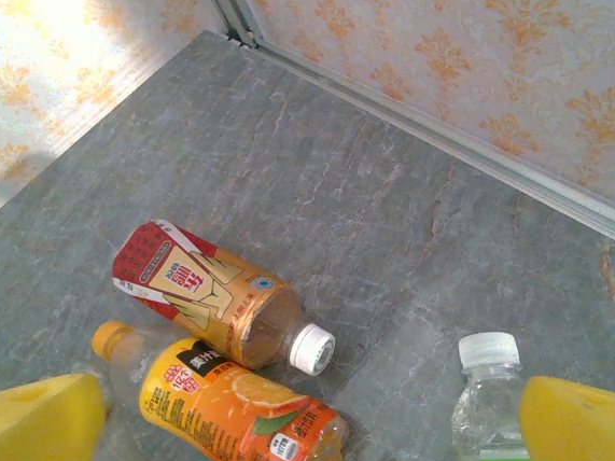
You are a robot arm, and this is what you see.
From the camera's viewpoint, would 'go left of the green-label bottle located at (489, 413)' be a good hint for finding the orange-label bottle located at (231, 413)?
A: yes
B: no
A
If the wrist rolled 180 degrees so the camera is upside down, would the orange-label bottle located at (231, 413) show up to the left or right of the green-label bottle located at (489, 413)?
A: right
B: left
A
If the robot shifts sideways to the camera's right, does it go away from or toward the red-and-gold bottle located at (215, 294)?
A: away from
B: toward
A
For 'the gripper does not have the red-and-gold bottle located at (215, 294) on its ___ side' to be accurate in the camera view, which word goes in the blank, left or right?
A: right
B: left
A
